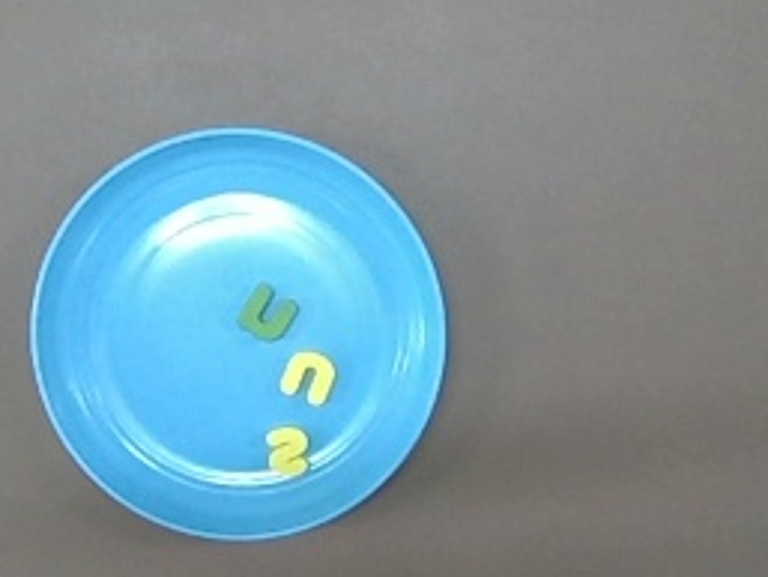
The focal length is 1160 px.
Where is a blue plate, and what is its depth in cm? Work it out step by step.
Location: (237, 336)
Opposite edges: (34, 334), (443, 334)
Size in pixels = 443 - 34 = 409 px
Physical size ~ 19.6 cm
Distance = focal length * physical size / size in pixels = 1160 * 19.6 / 409 = 55.6 cm
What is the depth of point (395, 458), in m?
0.559
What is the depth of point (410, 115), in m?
0.568
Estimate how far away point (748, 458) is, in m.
0.583
